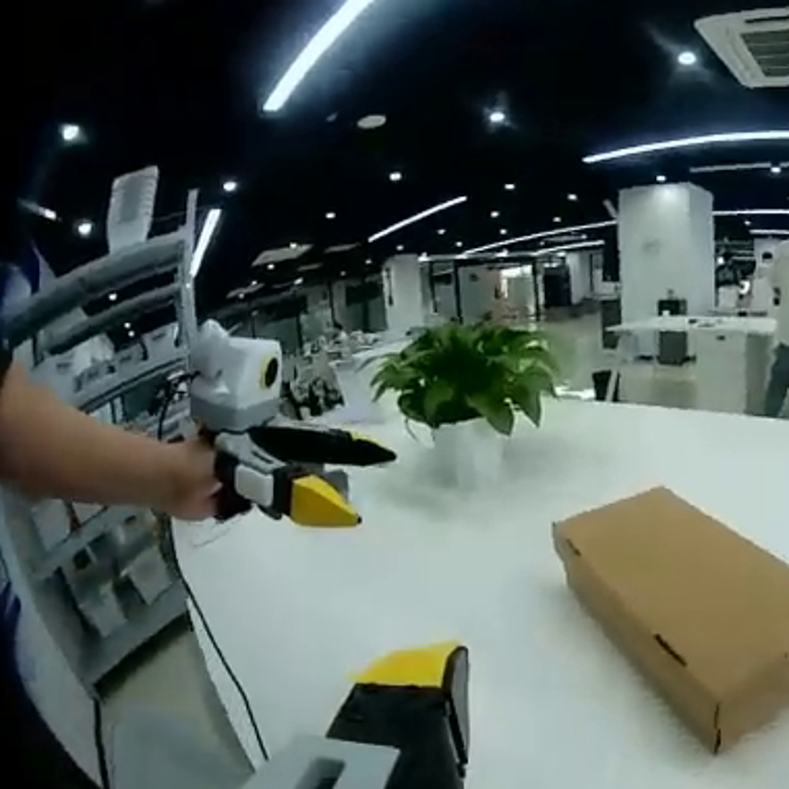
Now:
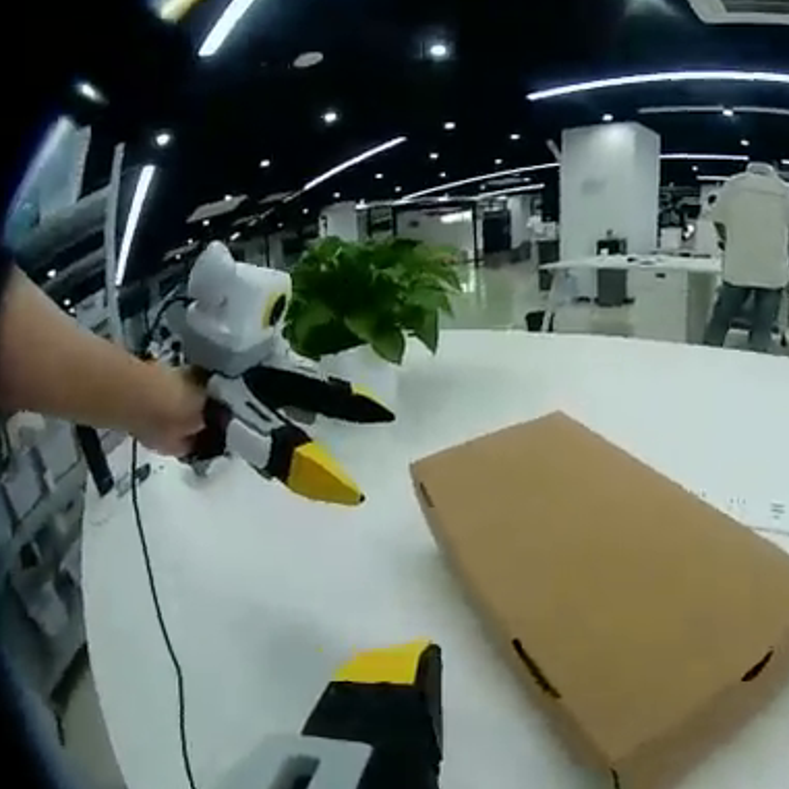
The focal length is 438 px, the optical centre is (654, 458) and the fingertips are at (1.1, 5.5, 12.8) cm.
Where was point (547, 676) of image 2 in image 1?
[678, 652]
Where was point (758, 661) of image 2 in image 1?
out of view
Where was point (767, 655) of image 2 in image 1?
out of view
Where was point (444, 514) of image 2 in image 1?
[589, 560]
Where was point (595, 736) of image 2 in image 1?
[703, 681]
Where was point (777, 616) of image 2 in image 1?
out of view
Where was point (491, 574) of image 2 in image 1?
[634, 596]
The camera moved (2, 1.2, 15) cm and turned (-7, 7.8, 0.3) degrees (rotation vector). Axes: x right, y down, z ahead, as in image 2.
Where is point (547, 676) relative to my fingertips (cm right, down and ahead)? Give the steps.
Same point in image 1: (678, 652)
Lens distortion: significant, but it mostly cancels in the depth
Corrected for the turn = (678, 652) rotated by (7, -7.8, -0.3) degrees = (619, 591)
Parallax in y = 591 - 676 = -85 px
Pixels from centre = 591 - 458 = 133 px
Depth = (focal length * move down - pixels from centre * move ahead) / parallax = (438 * 1.2 - 133 * 15) / (-85) = (525.6 - 1995) / (-85) = -1469.4 / (-85) = 17.3 cm
Right of the camera: about -4.7 cm
Down from the camera: about 9.7 cm
From the fingertips = (right, down, depth) - fingertips = (-4.7, 9.7, 17.3) - (1.1, 5.5, 12.8) = (-5.8, 4.2, 4.5) cm
Between the fingers? no
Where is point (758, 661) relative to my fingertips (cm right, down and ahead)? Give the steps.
Same point in image 1: out of view, so can't triangulate
Depth: about 17.9 cm
Right of the camera: about 4.7 cm
Down from the camera: about 9.2 cm
From the fingertips = (right, down, depth) - fingertips = (4.7, 9.2, 17.9) - (1.1, 5.5, 12.8) = (3.6, 3.7, 5.1) cm
Between the fingers? no
